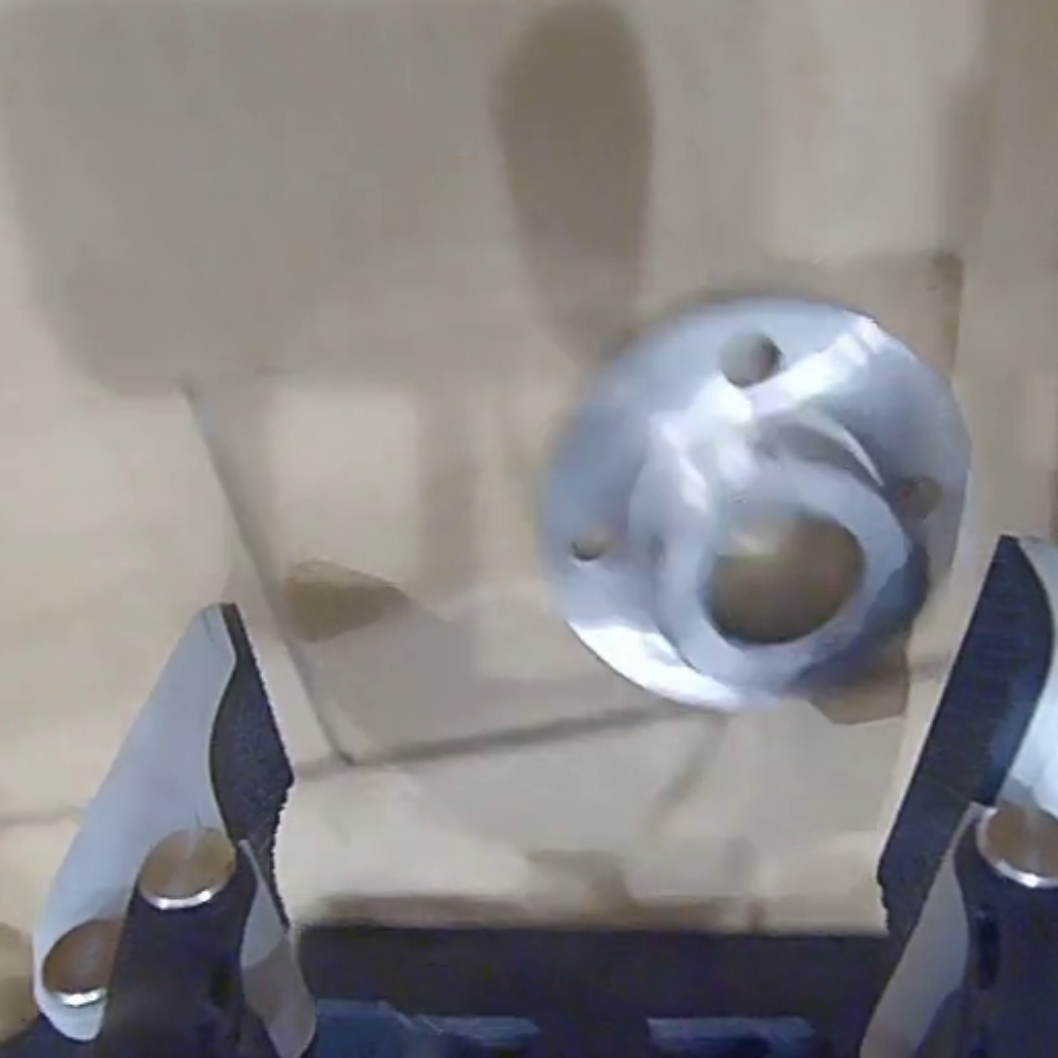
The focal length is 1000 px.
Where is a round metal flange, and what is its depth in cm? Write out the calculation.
Position in the image: (754, 486)
Opposite edges: (629, 677), (876, 324)
Size in pixels = √((876 − 629)² + (677 − 324)²) = 431 px
Actual size ≈ 5.9 cm
Distance from the camera = focal length × actual size / size in pixels = 1000 × 5.9 / 431 = 13.7 cm
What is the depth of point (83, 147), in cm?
10.9
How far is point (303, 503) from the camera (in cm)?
13.4
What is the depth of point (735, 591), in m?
0.14
